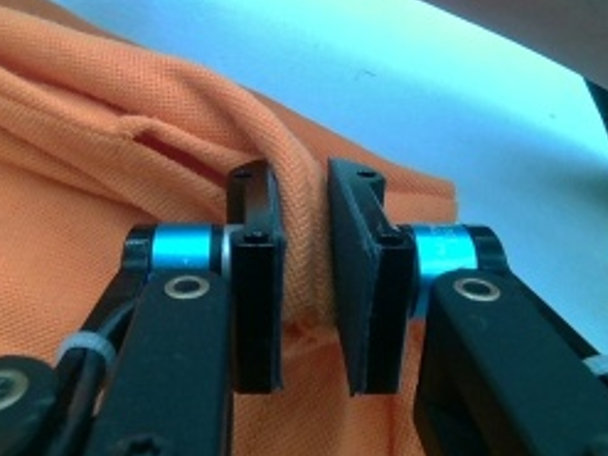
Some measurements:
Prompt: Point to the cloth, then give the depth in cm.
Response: (304, 240), 11cm

